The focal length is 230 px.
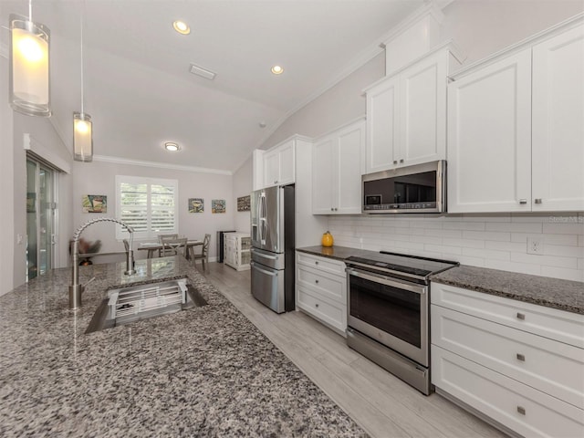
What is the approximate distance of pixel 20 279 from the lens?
252 centimetres

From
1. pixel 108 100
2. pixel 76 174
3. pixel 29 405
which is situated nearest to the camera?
pixel 29 405

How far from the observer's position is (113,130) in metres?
4.50

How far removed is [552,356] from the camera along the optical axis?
4.06ft

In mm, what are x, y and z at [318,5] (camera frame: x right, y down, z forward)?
(263, -2078, 2230)

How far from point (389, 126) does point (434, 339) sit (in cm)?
188

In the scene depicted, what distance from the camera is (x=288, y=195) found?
3.14m

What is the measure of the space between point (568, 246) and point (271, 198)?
2.74 m

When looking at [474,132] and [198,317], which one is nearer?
[198,317]

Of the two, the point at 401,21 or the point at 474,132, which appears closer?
the point at 474,132

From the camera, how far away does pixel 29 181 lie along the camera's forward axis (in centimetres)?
302

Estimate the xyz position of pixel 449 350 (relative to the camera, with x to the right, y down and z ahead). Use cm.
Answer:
(111, 93, 162)

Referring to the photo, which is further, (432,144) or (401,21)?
(401,21)

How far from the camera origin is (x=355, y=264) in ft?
7.38

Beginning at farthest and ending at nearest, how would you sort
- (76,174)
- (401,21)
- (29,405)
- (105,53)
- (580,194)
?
(76,174)
(105,53)
(401,21)
(580,194)
(29,405)

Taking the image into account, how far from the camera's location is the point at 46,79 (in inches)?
42.5

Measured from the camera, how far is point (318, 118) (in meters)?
3.71

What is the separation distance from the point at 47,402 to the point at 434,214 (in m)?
2.46

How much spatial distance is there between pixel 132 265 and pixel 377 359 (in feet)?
7.13

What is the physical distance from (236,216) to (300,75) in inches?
176

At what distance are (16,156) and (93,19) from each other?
171 centimetres

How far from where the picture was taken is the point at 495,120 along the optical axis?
5.28 feet

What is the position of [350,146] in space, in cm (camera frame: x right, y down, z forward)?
(69, -86, 270)
